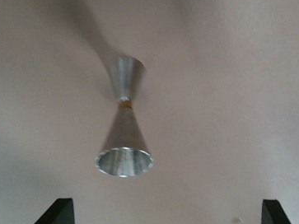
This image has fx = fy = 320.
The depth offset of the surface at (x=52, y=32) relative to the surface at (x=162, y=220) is -368 millimeters.
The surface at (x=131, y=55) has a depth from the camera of 337 millimeters.
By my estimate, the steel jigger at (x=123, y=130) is 284 millimeters from the camera.
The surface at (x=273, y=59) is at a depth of 343 millimeters.
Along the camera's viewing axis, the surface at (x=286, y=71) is 357 millimeters out.
